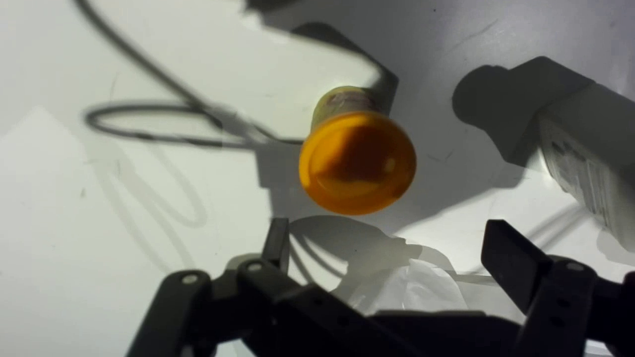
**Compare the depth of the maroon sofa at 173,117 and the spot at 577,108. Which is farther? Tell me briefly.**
I don't see a maroon sofa.

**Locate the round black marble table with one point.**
No round black marble table in view, so I can't say.

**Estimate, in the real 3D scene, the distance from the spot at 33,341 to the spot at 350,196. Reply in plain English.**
Straight-line distance, the spot at 33,341 to the spot at 350,196: 349 millimetres.

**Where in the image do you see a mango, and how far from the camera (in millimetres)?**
I can't tell, because I don't see any mango.

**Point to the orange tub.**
357,164

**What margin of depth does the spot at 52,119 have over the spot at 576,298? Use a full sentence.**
Behind the spot at 576,298, at a greater camera distance, sits the spot at 52,119, by 115 millimetres.

